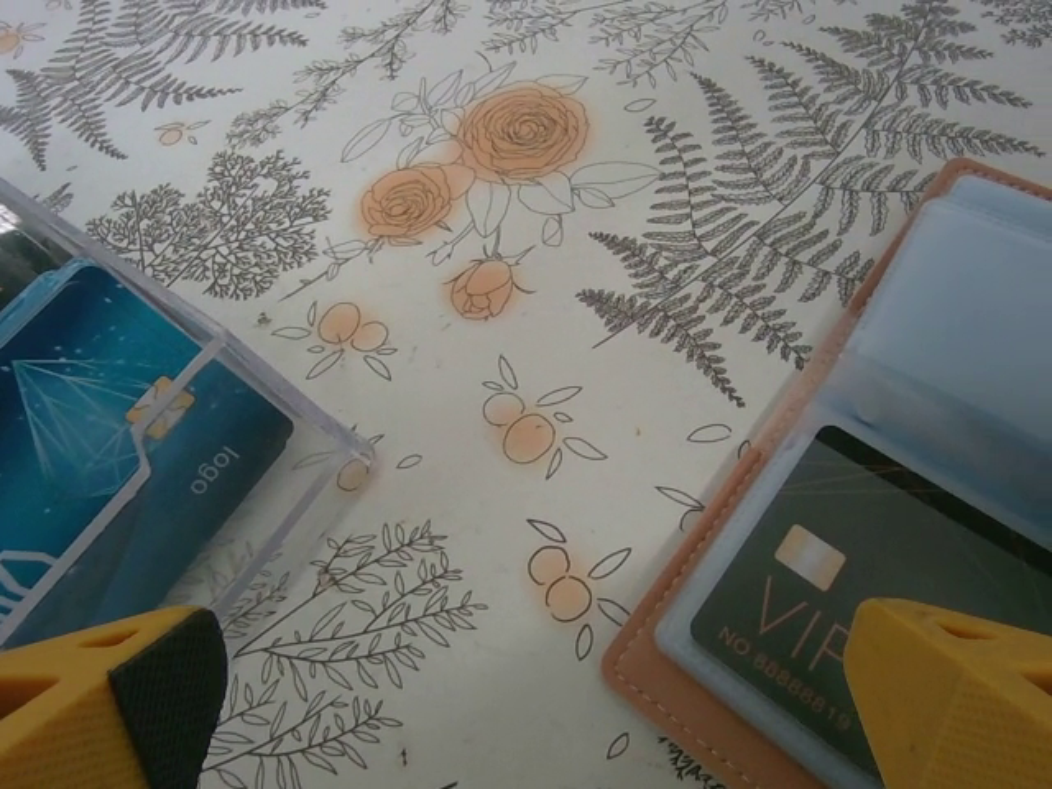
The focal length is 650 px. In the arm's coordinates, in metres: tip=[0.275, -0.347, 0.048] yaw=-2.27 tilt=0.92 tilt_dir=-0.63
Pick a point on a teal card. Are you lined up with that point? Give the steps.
Teal card: pixel (83, 411)
Where the gripper would land if lowered vertically: (553, 661)
Error right in the image ~ -0.084 m
Error up in the image ~ 0.041 m
Image right, in the arm's axes = (cos(yaw), sin(yaw)) = (cos(-2.27), sin(-2.27)) = (-0.644, -0.765)
Image up, in the arm's axes = (-sin(yaw), cos(yaw)) = (0.765, -0.644)
Move = error right * image right + error up * image up = -0.084 * (-0.644, -0.765) + 0.041 * (0.765, -0.644) = (0.085, 0.038) m
New position = tip + move = (0.275, -0.347) + (0.085, 0.038) = (0.360, -0.309) m
Distance to move = sqrt(0.085**2 + 0.038**2) = 0.093 m
Lined up (within 0.02 m)? 0.093 >= 0.02, so no
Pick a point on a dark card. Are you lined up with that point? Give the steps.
Dark card: pixel (872, 567)
Where the gripper would land if lowered vertically: (553, 661)
Error right in the image ~ 0.061 m
Error up in the image ~ 0.015 m
Image right, in the arm's axes = (cos(yaw), sin(yaw)) = (cos(-2.27), sin(-2.27)) = (-0.644, -0.765)
Image up, in the arm's axes = (-sin(yaw), cos(yaw)) = (0.765, -0.644)
Move = error right * image right + error up * image up = 0.061 * (-0.644, -0.765) + 0.015 * (0.765, -0.644) = (-0.028, -0.056) m
New position = tip + move = (0.275, -0.347) + (-0.028, -0.056) = (0.247, -0.403) m
Distance to move = sqrt((-0.028)**2 + (-0.056)**2) = 0.063 m
Lined up (within 0.02 m)? 0.063 >= 0.02, so no
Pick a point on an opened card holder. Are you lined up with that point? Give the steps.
Opened card holder: pixel (945, 329)
Where the gripper would land if lowered vertically: (553, 661)
Error right in the image ~ 0.090 m
Error up in the image ~ 0.067 m
Image right, in the arm's axes = (cos(yaw), sin(yaw)) = (cos(-2.27), sin(-2.27)) = (-0.644, -0.765)
Image up, in the arm's axes = (-sin(yaw), cos(yaw)) = (0.765, -0.644)
Move = error right * image right + error up * image up = 0.090 * (-0.644, -0.765) + 0.067 * (0.765, -0.644) = (-0.007, -0.112) m
New position = tip + move = (0.275, -0.347) + (-0.007, -0.112) = (0.268, -0.459) m
Distance to move = sqrt((-0.007)**2 + (-0.112)**2) = 0.112 m
Lined up (within 0.02 m)? 0.112 >= 0.02, so no
